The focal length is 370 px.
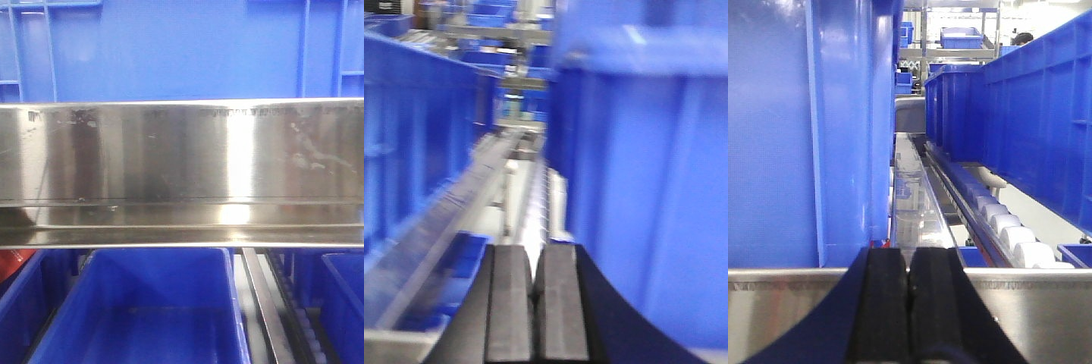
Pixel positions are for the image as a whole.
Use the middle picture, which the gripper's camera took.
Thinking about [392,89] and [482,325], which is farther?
[392,89]

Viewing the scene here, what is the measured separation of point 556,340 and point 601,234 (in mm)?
146

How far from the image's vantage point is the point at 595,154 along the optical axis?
224 mm

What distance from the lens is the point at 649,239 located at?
0.216m

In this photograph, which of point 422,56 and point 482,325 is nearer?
point 482,325

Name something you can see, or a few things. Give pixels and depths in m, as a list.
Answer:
- large blue box (671, 175): 0.201 m

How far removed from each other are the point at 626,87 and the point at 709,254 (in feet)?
0.349

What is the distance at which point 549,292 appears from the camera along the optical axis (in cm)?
9.1

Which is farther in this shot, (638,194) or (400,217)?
(400,217)

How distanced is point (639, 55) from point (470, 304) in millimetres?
145

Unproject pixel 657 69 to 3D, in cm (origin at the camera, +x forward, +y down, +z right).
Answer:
(17.9, -5.4, 5.3)

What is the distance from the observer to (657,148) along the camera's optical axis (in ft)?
0.652

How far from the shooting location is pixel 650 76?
184mm

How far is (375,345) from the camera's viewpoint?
0.715 feet

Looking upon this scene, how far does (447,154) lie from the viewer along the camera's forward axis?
1.525 feet

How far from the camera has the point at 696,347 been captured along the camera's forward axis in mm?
237

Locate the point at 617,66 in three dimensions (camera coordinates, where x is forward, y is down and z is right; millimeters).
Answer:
(181, -56, 34)
